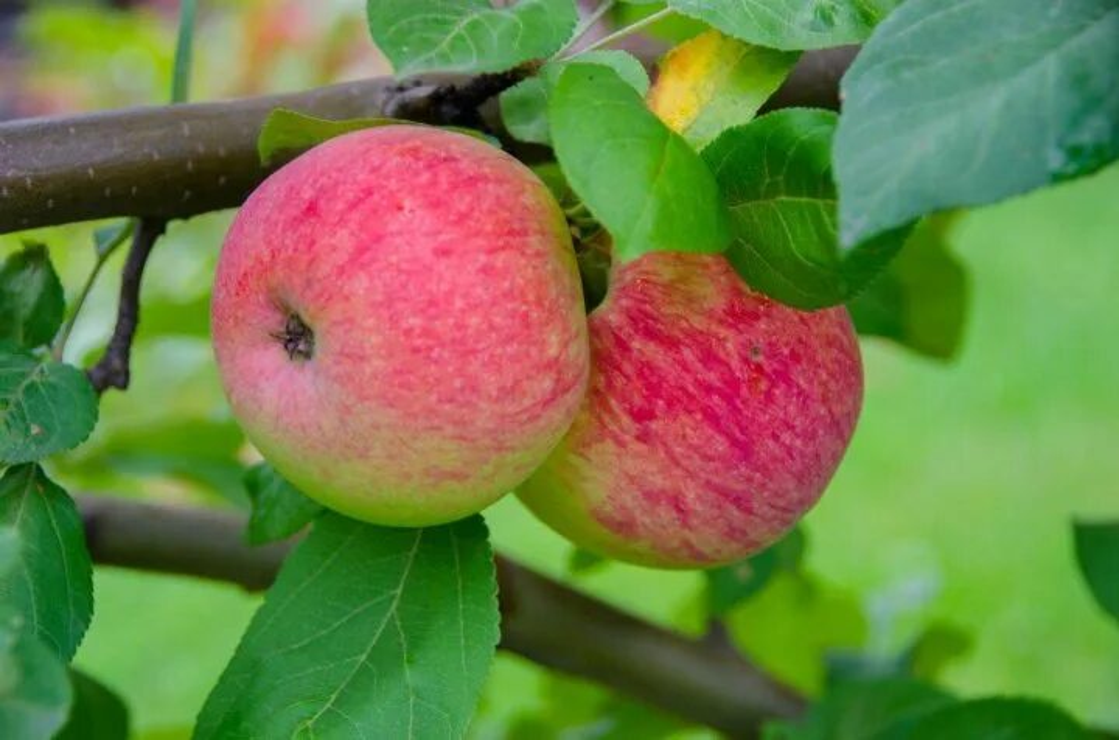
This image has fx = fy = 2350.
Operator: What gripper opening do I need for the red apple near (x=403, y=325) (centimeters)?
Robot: I'd put it at 7.1 cm.
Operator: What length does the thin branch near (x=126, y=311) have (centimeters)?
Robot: It comes to about 3.7 cm.
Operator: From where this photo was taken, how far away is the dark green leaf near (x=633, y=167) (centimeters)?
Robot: Close to 39.8 cm.
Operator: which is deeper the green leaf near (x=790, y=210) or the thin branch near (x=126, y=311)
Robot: Farther: the thin branch
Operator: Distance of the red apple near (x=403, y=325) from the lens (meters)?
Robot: It's roughly 0.415 m from the lens.
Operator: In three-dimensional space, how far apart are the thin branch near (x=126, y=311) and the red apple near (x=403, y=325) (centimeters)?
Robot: 10.3 cm
